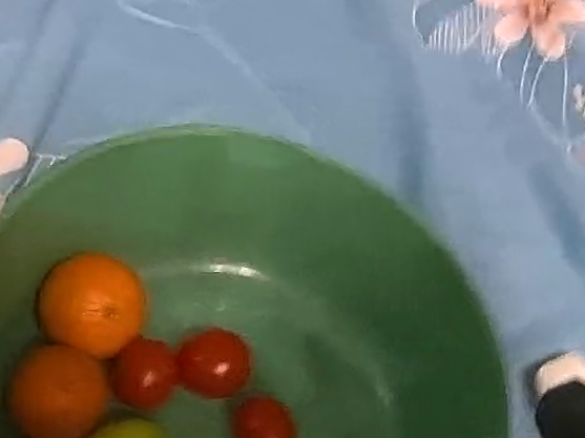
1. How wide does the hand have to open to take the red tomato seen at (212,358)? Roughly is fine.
0.03 m
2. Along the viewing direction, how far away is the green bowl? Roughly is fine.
0.30 m
